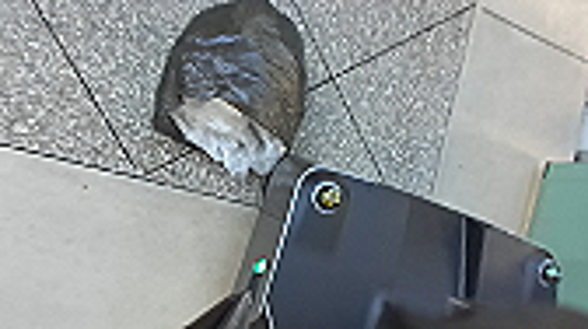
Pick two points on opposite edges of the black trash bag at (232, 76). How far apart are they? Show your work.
Real size ~ 29.1 cm
Opposite edges: (177, 46), (300, 114)
Size in pixels = sqrt((300 - 177)**2 + (114 - 46)**2) = 141 px
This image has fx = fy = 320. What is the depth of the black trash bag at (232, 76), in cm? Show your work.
Distance from the camera = focal length * real size / size in pixels = 320 * 29.1 / 141 = 66.0 cm
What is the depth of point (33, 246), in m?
0.715
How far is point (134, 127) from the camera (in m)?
0.773
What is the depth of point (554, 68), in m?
1.215
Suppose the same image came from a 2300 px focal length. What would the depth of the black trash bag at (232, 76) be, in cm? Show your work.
Distance from the camera = focal length * real size / size in pixels = 2300 * 29.1 / 141 = 474.7 cm
